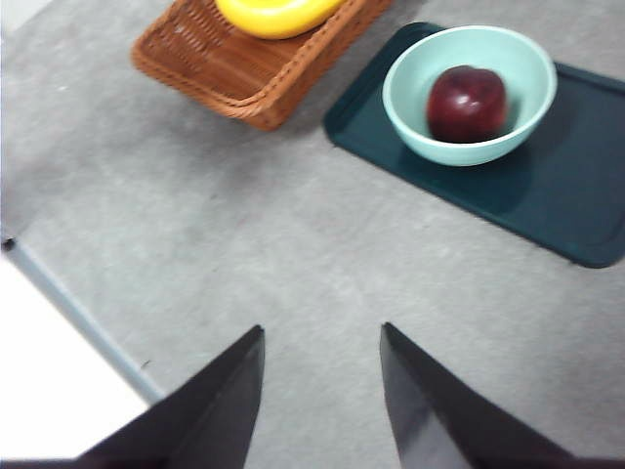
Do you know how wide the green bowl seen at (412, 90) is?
12.1 cm.
